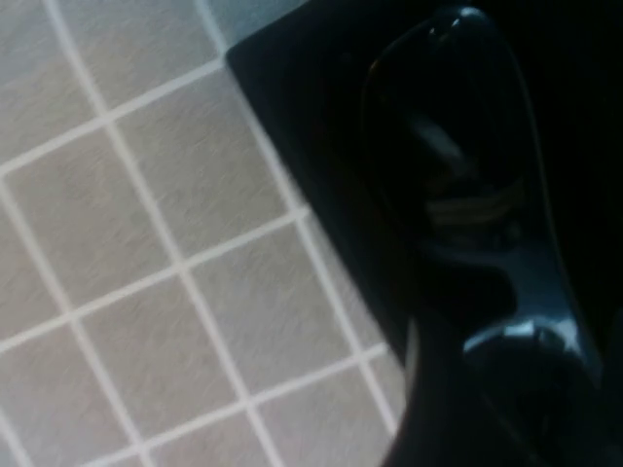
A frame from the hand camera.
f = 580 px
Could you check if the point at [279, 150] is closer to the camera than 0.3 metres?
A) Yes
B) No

A

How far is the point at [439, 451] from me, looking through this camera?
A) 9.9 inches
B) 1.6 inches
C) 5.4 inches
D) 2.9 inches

D

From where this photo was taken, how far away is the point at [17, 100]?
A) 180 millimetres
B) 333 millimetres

A

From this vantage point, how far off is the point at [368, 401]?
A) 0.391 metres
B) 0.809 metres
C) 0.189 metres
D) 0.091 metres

C

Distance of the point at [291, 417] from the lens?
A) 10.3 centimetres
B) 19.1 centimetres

B

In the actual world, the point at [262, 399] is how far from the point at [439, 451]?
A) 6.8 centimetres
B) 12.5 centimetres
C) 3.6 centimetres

B

